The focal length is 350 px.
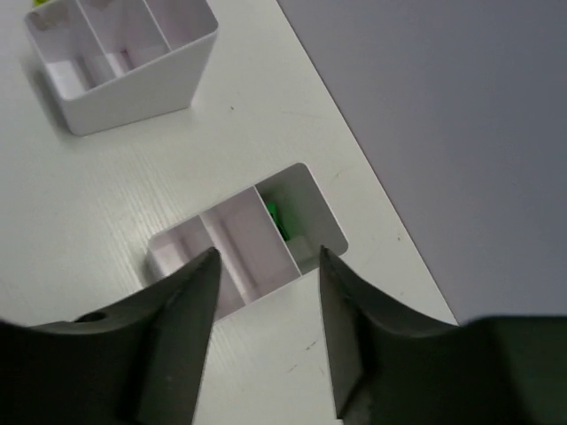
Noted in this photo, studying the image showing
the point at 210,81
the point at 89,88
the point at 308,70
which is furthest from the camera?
the point at 308,70

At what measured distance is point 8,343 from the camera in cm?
3.9

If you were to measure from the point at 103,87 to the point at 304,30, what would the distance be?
0.340 meters

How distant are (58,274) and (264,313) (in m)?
0.215

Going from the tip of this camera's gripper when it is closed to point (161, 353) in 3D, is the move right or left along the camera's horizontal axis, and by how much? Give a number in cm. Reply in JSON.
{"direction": "left", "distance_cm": 2.1}

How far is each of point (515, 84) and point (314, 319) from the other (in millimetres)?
333

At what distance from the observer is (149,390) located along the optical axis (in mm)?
71

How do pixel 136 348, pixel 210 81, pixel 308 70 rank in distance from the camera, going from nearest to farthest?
pixel 136 348, pixel 210 81, pixel 308 70

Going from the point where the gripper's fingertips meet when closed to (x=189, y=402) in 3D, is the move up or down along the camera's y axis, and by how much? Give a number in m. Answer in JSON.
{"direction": "down", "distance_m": 0.038}

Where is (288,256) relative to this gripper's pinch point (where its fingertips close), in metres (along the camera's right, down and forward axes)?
(0.010, 0.018, 0.164)

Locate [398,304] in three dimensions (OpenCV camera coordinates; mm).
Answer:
(30, 22, 90)

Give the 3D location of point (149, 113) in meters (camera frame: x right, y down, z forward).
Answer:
(-0.155, -0.120, 0.398)

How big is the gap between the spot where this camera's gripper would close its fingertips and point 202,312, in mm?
42

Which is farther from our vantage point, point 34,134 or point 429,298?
point 429,298

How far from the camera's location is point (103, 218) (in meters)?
0.361

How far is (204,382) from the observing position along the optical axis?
357mm

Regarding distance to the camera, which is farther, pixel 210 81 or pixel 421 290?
pixel 421 290

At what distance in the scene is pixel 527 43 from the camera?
32.0 centimetres

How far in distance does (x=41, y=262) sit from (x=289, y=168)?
252mm

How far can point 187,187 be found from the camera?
40.7 centimetres

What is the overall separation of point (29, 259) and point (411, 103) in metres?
0.459

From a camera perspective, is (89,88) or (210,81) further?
(210,81)

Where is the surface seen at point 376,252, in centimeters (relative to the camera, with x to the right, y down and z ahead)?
(13.2, 5.0, 49.7)

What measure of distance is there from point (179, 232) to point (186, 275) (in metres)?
0.245

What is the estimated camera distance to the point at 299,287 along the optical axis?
431mm

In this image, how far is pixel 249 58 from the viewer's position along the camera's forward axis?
497 millimetres

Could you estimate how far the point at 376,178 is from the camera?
1.757ft
